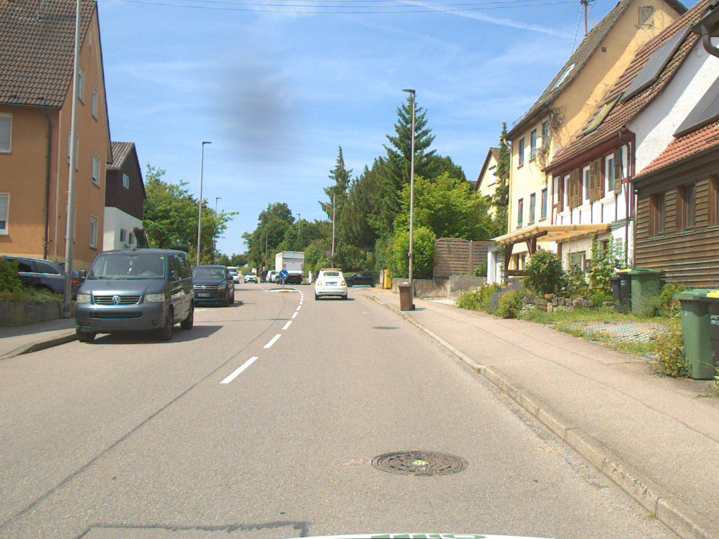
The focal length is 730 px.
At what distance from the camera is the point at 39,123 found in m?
27.2

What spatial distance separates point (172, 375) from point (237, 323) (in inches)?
409

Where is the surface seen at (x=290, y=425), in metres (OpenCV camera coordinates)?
(-0.67, 1.46, 7.16)

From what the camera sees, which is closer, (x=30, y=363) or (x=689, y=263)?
(x=30, y=363)

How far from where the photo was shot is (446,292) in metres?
36.3

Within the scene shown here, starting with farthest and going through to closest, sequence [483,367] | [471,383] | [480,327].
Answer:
1. [480,327]
2. [483,367]
3. [471,383]

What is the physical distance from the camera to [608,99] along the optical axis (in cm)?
2619

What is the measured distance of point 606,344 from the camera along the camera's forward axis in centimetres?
1237

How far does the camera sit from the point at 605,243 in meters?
21.8

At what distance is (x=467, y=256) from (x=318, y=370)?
26.6 meters

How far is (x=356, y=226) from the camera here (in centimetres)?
5406

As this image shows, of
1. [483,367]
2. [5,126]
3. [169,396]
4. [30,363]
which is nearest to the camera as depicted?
[169,396]

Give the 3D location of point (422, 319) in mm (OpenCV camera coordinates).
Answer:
(1881, 1422, 21606)

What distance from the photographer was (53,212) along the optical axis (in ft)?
89.1

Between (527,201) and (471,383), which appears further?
(527,201)

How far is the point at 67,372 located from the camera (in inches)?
432

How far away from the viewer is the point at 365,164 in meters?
55.3

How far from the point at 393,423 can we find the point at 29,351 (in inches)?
351

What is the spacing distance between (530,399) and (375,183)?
46.9m

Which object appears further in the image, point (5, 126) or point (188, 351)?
point (5, 126)

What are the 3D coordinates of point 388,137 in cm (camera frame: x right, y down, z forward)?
(208, -905, 5209)

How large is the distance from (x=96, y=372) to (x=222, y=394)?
10.00 ft

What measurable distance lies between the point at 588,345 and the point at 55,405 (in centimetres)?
844
